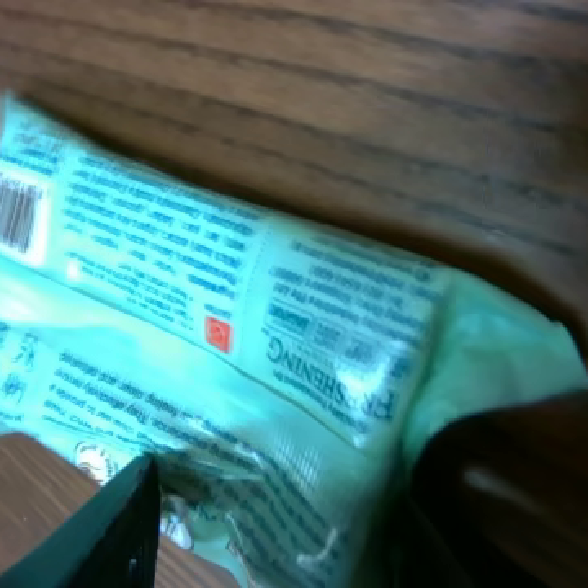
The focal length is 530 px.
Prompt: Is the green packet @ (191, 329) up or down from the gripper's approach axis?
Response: up

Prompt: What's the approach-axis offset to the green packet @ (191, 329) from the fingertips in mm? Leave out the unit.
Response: 5

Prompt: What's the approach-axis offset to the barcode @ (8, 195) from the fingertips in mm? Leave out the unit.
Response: 35

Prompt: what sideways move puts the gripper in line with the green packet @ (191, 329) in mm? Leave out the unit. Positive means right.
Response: -12

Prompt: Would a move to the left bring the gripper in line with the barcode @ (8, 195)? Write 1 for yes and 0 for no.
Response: 1

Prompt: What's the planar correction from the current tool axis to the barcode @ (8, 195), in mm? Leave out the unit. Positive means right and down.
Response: (-54, -44)

